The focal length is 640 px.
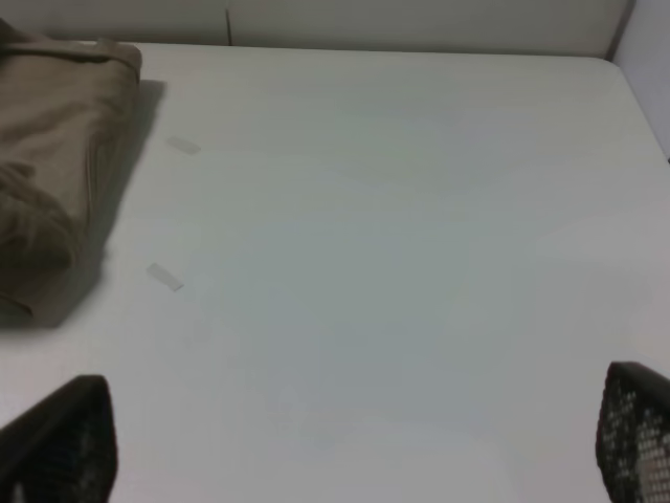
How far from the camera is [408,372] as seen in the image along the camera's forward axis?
0.416 metres

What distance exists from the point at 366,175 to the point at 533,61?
259mm

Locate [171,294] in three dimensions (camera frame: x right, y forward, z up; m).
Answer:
(-0.116, 0.446, -0.030)

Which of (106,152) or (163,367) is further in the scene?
(106,152)

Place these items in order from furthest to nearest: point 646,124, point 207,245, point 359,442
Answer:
point 646,124 > point 207,245 > point 359,442

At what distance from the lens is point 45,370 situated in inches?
15.82

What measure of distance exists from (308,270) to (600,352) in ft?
0.686

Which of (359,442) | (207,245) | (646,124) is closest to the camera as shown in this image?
(359,442)

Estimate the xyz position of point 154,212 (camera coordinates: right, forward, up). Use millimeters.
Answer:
(-143, 498, 31)

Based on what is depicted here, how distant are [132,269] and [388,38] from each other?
1.242ft

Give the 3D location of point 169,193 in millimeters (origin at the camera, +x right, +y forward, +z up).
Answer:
(-135, 513, 47)

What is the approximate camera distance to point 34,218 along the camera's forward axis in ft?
1.314

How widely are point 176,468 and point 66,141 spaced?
27.6 cm

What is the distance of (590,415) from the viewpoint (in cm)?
40.1

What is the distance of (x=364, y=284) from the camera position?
46.3 centimetres

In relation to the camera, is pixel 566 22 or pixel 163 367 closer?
pixel 163 367

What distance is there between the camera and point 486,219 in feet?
1.687

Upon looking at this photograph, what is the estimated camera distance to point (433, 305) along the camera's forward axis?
45.4 centimetres

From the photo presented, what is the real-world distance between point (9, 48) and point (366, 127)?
0.314 metres

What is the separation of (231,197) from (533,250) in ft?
0.790

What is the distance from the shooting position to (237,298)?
17.64 inches

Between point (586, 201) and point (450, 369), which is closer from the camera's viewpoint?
point (450, 369)

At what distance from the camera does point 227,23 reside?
2.169 ft
